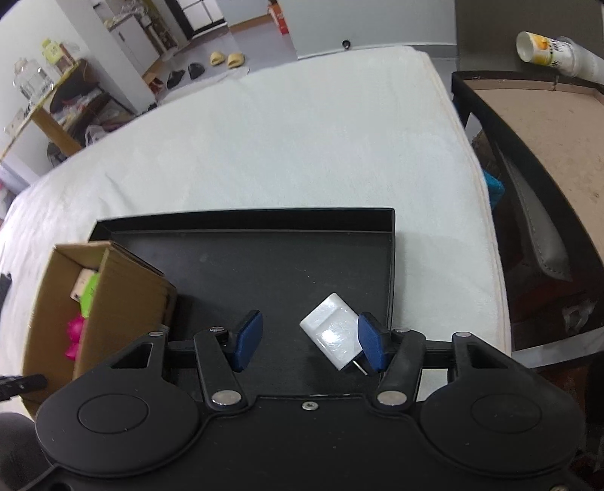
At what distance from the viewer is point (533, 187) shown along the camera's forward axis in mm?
212

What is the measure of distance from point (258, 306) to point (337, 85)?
30.4 centimetres

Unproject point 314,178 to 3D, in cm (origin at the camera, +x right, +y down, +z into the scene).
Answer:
(0.4, -7.2, 27.2)

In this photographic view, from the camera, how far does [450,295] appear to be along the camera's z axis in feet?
0.60

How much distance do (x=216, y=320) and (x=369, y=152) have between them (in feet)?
0.71

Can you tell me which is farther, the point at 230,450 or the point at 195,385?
the point at 195,385

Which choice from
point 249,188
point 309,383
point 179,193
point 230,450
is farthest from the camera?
point 179,193

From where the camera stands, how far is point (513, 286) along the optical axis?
25.3 centimetres

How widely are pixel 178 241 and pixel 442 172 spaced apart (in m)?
0.28

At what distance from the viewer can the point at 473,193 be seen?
217mm

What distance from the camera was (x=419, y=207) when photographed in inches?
8.81

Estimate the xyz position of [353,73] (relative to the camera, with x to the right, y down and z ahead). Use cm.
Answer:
(6.1, -25.3, 34.1)

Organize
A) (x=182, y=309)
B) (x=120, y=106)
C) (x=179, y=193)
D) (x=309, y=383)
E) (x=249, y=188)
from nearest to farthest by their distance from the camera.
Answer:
(x=309, y=383)
(x=182, y=309)
(x=249, y=188)
(x=179, y=193)
(x=120, y=106)

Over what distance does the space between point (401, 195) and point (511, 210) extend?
5.52 inches

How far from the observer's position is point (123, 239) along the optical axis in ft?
1.04

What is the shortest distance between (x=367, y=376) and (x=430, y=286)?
0.08 meters

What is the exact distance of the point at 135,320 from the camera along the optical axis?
188mm

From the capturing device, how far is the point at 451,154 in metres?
0.24

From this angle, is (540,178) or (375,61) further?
(375,61)

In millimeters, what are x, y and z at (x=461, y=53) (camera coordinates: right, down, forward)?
(262, -343, 345)

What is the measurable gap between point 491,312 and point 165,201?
1.244 feet

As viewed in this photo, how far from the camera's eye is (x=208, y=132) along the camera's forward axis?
373mm

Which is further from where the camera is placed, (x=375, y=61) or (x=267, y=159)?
(x=375, y=61)
